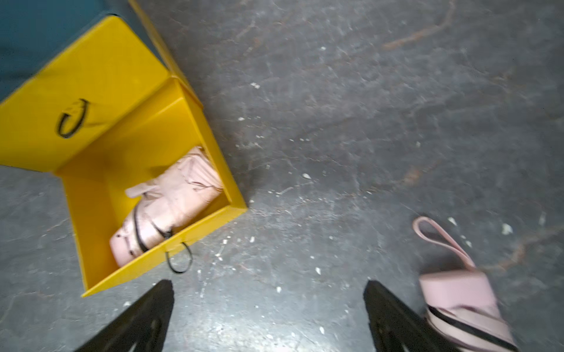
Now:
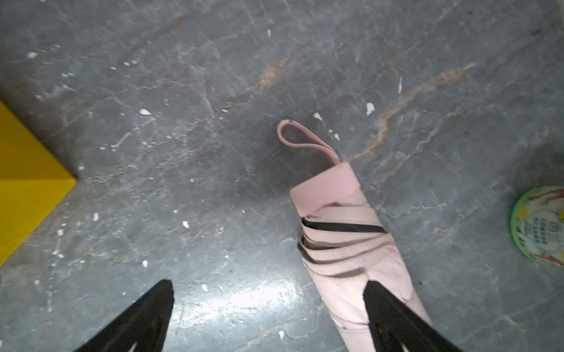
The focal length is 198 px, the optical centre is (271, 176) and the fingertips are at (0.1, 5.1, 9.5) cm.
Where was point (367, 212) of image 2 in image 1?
[503, 328]
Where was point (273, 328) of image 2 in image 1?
out of view
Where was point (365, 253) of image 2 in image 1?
out of view
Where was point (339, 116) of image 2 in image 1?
[474, 226]
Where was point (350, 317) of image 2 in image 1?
out of view
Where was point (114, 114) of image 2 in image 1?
[284, 171]
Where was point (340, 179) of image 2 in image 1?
[478, 288]
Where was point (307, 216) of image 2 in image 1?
[440, 308]
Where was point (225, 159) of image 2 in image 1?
[362, 230]
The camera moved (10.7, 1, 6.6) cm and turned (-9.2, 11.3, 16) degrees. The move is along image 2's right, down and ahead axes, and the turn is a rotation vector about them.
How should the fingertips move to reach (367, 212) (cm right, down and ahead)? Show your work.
Match in image 1: (503, 328)
Lens distortion: small
Without the rotation = (503, 328) rotated by (9.2, -11.3, -16) degrees = (435, 215)
Shift in x = 435 − 367 = 68 px
Pixels from centre = 435 − 271 = 164 px
Depth = (focal length × move right − pixels from centre × move ahead) ÷ shift = (198 × 10.7 − 164 × 6.6) ÷ 68 = (2118.6 − 1082.4) ÷ 68 = 1036.2 ÷ 68 = 15.2 cm
Right of the camera ≈ 7.5 cm
Down from the camera ≈ 2.6 cm
From the fingertips = (right, down, depth) − fingertips = (7.5, 2.6, 15.2) − (0.1, 5.1, 9.5) = (7.4, -2.5, 5.7) cm
Between the fingers? no
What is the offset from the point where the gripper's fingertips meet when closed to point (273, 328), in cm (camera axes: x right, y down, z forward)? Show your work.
Match in image 1: out of view, so can't triangulate
Depth by eye ≈ 17.8 cm
Right of the camera ≈ 0.2 cm
Down from the camera ≈ 12.8 cm
From the fingertips = (right, down, depth) − fingertips = (0.2, 12.8, 17.8) − (0.1, 5.1, 9.5) = (0.1, 7.7, 8.3) cm
Between the fingers? no
